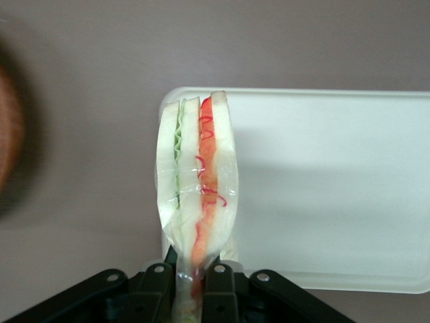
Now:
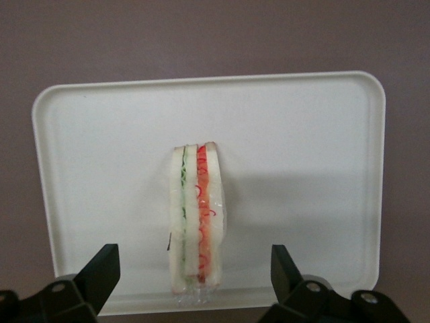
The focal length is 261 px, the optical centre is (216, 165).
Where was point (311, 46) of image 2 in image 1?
[412, 72]
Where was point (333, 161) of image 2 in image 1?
[415, 174]
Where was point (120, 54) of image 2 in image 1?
[243, 67]
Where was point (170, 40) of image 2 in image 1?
[288, 58]
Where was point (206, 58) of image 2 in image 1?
[317, 76]
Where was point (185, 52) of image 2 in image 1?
[300, 69]
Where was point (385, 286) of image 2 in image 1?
out of view
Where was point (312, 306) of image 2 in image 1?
on the gripper
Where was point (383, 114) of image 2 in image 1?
out of view
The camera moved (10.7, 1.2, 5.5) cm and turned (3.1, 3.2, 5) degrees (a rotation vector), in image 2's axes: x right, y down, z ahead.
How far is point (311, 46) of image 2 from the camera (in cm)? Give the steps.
Same point in image 1: (412, 72)
Lens distortion: small
Corrected for the turn = (412, 72) rotated by (-3.1, -3.2, -5) degrees = (379, 76)
Shift in x = 379 − 311 = 68 px
Pixels from centre = 379 − 216 = 163 px
Depth = (focal length × move right − pixels from centre × move ahead) ÷ shift = (261 × 10.7 − 163 × 5.5) ÷ 68 = (2792.7 − 896.5) ÷ 68 = 1896.2 ÷ 68 = 27.9 cm
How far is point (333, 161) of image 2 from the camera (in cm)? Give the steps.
Same point in image 1: (415, 174)
Lens distortion: small
Corrected for the turn = (415, 174) rotated by (-3.1, -3.2, -5) degrees = (394, 171)
Shift in x = 394 − 333 = 61 px
Pixels from centre = 394 − 216 = 178 px
Depth = (focal length × move right − pixels from centre × move ahead) ÷ shift = (261 × 10.7 − 178 × 5.5) ÷ 61 = (2792.7 − 979) ÷ 61 = 1813.7 ÷ 61 = 29.7 cm
